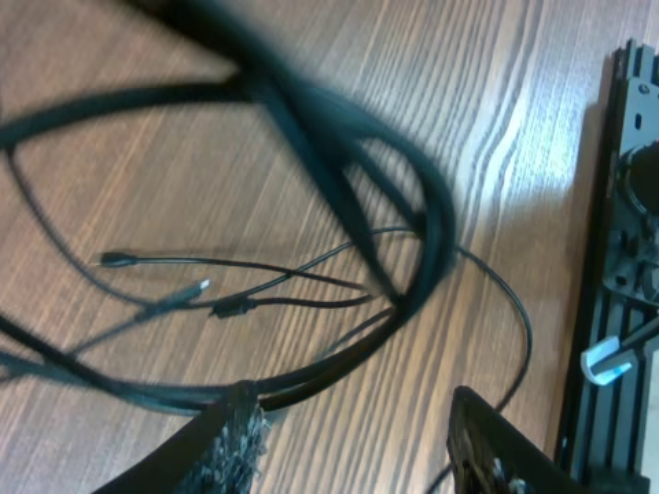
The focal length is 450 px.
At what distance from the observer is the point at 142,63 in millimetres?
330

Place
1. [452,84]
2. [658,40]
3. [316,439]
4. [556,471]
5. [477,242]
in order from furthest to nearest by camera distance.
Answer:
[658,40], [452,84], [477,242], [316,439], [556,471]

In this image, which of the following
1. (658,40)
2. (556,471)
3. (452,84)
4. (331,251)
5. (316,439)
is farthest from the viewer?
(658,40)

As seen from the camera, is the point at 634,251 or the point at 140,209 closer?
the point at 140,209

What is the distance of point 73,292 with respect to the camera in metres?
0.291

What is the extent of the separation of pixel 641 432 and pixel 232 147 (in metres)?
0.369

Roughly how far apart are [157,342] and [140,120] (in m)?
0.155

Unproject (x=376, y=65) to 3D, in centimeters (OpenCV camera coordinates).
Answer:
(3.9, -14.9, 36.2)

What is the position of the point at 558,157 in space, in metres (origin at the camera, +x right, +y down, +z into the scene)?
(0.200, -0.079, 0.375)

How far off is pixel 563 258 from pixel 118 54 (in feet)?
1.236

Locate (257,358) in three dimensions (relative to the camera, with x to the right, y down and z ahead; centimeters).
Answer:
(-4.7, 7.5, 30.0)

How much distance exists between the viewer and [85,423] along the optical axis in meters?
0.277

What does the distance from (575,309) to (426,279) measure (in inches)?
5.19

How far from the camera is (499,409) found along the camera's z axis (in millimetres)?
321

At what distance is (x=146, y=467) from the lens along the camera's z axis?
61 mm

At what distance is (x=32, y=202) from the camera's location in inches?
11.75

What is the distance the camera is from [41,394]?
27.6 centimetres

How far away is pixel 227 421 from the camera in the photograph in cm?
7.4

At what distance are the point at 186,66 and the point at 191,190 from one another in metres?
0.096

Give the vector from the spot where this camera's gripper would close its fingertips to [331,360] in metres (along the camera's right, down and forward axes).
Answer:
(-0.004, 0.044, 0.213)

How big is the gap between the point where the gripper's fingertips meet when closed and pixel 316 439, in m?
0.222

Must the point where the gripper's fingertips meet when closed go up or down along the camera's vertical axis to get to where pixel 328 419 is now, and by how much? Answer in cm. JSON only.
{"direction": "down", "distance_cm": 8.2}

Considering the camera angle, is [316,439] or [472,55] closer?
[316,439]

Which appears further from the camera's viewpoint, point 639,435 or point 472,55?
point 472,55

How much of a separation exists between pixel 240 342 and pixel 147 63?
21.1 cm

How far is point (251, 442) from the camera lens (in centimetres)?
9.0

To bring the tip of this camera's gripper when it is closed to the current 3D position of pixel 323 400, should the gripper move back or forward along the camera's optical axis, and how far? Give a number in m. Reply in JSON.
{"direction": "forward", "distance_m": 0.207}
